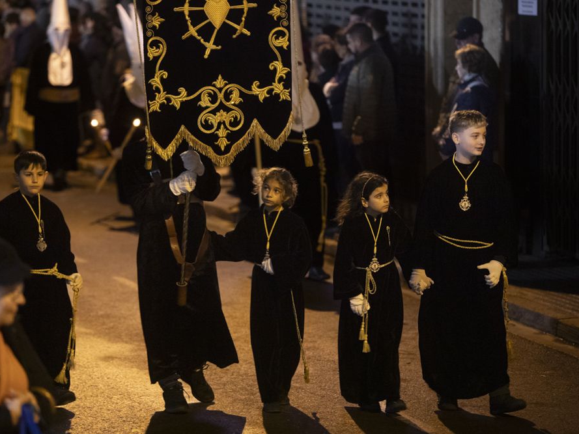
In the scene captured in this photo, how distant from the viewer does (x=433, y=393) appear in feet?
40.5

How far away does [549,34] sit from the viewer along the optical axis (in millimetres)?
18057

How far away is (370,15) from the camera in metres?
21.0

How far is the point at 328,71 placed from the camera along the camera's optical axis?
2195 cm

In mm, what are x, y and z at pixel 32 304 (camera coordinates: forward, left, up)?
(11747, 1531, -525)

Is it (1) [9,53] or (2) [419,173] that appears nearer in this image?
(2) [419,173]

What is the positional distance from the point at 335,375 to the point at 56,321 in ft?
6.82

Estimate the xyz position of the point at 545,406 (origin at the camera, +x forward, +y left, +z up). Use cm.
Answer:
(1185, -154, -114)

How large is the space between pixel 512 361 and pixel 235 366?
1.87 m

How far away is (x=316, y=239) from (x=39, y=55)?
780 centimetres

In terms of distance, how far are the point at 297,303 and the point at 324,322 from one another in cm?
339

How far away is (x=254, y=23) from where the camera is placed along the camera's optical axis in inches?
471

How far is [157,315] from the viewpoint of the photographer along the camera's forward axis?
1181cm

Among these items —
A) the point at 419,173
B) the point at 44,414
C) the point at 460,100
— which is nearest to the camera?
the point at 44,414

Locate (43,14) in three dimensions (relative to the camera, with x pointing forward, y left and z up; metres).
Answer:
(33.81, 4.23, 3.48)

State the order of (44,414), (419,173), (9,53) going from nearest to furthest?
(44,414) < (419,173) < (9,53)

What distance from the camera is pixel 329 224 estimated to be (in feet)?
66.5

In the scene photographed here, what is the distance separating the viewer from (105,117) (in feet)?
92.5

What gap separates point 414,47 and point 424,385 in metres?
9.24

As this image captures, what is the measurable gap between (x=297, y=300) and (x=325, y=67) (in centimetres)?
1038

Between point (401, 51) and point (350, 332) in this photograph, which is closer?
point (350, 332)

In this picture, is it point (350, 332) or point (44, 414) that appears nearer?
point (44, 414)

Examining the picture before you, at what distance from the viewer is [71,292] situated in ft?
39.1
